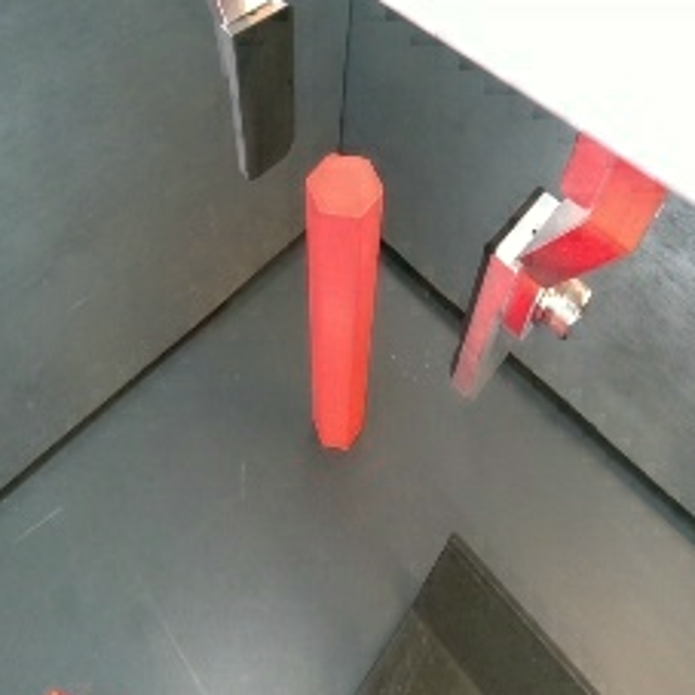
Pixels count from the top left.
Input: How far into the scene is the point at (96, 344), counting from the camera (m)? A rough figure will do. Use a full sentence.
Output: The camera is separated from the point at (96, 344) by 0.31 m.
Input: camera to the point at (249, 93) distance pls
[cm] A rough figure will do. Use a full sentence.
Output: The range from the camera to the point at (249, 93) is 12 cm.
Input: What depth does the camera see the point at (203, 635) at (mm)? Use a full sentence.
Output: In this image, the depth of the point at (203, 635) is roughly 258 mm.
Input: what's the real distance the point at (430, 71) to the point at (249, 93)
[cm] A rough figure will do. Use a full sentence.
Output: The Euclidean distance from the point at (430, 71) to the point at (249, 93) measures 28 cm.
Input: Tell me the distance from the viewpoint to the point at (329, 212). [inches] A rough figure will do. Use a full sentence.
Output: The point at (329, 212) appears at a camera distance of 8 in.
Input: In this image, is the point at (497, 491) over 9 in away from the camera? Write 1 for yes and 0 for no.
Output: 1
